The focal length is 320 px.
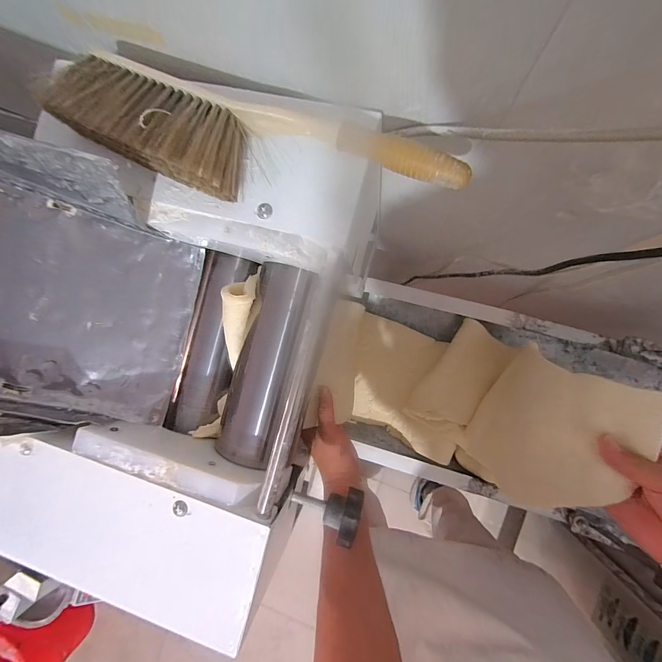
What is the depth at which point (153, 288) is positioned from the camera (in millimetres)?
385

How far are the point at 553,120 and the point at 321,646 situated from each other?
1.746 feet

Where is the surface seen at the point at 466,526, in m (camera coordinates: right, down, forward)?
(0.356, 0.512, 0.850)

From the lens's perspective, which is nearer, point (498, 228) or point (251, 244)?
point (251, 244)

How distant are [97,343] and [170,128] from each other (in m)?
0.252

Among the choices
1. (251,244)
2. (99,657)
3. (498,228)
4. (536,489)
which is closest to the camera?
(251,244)

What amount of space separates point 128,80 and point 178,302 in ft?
0.708

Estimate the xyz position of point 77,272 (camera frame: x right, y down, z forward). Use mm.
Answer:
(-288, -67, 368)

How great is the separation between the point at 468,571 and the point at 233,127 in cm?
82.7

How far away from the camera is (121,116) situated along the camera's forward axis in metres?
0.283

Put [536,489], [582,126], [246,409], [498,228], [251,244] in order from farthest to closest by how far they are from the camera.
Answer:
[498,228]
[536,489]
[246,409]
[251,244]
[582,126]

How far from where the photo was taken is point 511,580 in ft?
2.035

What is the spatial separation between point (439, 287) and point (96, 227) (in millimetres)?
723

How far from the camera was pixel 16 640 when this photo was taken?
108.7 cm

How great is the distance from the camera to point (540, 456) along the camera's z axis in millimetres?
408

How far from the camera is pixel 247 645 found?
1385mm

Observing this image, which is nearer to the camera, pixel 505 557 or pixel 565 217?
pixel 565 217

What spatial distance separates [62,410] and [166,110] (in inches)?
13.06

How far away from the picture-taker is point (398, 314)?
2.297 feet

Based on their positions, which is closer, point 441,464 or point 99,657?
point 441,464

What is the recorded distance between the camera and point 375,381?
27.55 inches

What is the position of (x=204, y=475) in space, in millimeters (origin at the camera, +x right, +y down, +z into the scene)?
(-122, 139, 312)

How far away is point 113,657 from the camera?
1358 mm
